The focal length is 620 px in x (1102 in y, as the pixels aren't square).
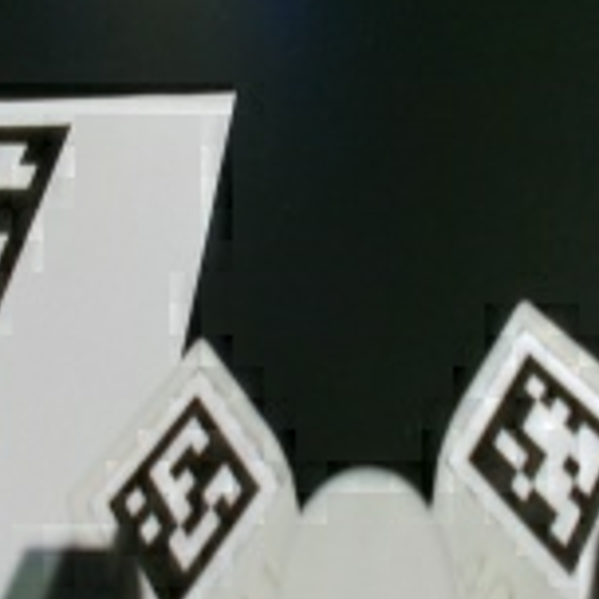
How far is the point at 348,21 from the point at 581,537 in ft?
0.443

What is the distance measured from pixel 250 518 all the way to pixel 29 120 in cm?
13.0

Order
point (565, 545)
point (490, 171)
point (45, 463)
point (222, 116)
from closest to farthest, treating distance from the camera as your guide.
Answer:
1. point (565, 545)
2. point (45, 463)
3. point (490, 171)
4. point (222, 116)

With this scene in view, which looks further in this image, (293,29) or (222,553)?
(293,29)

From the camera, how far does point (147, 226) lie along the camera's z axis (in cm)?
17.0

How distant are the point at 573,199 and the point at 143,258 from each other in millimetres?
111

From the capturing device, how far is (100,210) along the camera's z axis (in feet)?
0.578

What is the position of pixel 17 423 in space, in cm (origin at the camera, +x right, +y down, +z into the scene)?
(-6.3, 1.5, 14.4)

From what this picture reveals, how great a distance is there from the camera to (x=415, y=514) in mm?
71

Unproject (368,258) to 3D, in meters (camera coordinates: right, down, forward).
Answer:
(0.017, -0.006, 0.155)

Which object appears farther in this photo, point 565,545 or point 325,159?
point 325,159

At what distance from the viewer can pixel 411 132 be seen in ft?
0.578

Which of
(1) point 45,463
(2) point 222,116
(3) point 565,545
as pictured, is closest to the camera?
(3) point 565,545

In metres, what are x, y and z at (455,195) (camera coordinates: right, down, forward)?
(0.041, -0.015, 0.161)

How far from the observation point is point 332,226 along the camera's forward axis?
0.162m

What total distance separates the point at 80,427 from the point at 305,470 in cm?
5.1

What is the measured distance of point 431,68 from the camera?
7.46 inches

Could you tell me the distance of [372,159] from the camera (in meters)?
0.173

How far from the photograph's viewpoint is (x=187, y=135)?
18.8 cm

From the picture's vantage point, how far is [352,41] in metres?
0.202

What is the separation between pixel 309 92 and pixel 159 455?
9.4cm

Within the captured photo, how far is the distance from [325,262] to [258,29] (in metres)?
0.076

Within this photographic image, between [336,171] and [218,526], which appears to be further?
[336,171]
